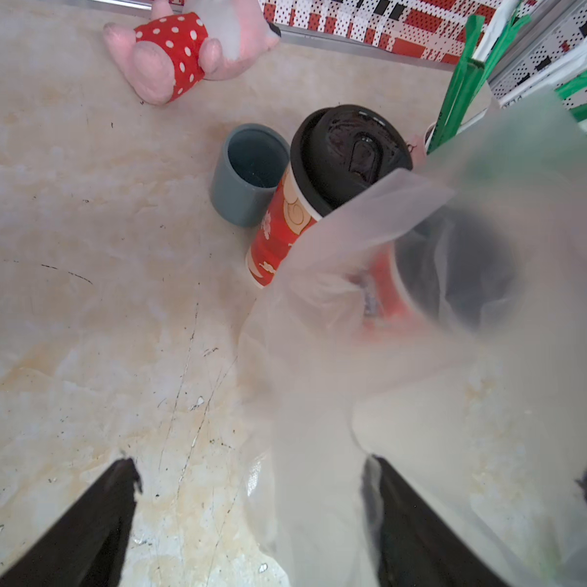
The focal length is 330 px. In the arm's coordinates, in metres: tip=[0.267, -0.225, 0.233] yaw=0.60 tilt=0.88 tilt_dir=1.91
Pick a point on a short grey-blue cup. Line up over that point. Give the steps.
Short grey-blue cup: at (254, 153)
Where the gripper would land: (173, 443)
Offset right in the picture ≈ 0.058 m
Offset up in the picture ≈ 0.269 m
Picture right, in the arm's axes = (cos(yaw), sin(yaw)) = (cos(0.60), sin(0.60)) = (0.825, 0.565)
Picture up, in the arm's axes = (-sin(yaw), cos(yaw)) = (-0.565, 0.825)
Move = offset right × picture right + offset up × picture up = 0.058 × (0.825, 0.565) + 0.269 × (-0.565, 0.825) = (-0.104, 0.255) m
Goal = tip + move = (0.267, -0.225) + (-0.104, 0.255) = (0.163, 0.030) m
Length of the move = √((-0.104)² + 0.255²) = 0.275 m
Already lined up (within 0.02 m)? 0.275 ≥ 0.02, so no
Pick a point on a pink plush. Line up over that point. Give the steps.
Pink plush: at (208, 41)
Where the gripper would land: (173, 443)
Offset right in the picture ≈ -0.001 m
Offset up in the picture ≈ 0.368 m
Picture right, in the arm's axes = (cos(yaw), sin(yaw)) = (cos(0.60), sin(0.60)) = (0.825, 0.565)
Picture up, in the arm's axes = (-sin(yaw), cos(yaw)) = (-0.565, 0.825)
Move = offset right × picture right + offset up × picture up = -0.001 × (0.825, 0.565) + 0.368 × (-0.565, 0.825) = (-0.209, 0.303) m
Goal = tip + move = (0.267, -0.225) + (-0.209, 0.303) = (0.058, 0.078) m
Length of the move = √((-0.209)² + 0.303²) = 0.368 m
Already lined up (within 0.02 m)? 0.368 ≥ 0.02, so no
